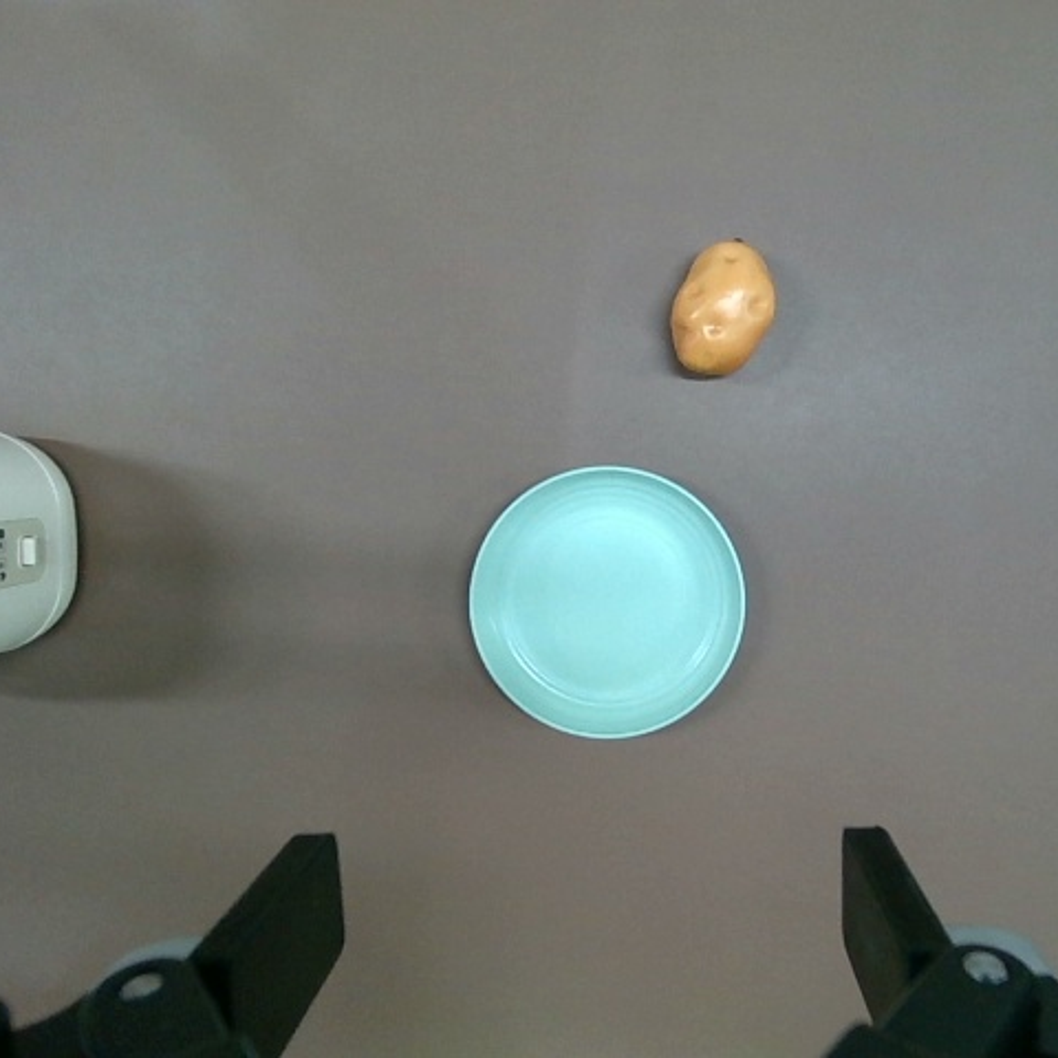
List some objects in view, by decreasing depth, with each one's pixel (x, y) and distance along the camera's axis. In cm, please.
- turquoise plate: [607, 602], 62.5 cm
- brown potato: [724, 307], 56.7 cm

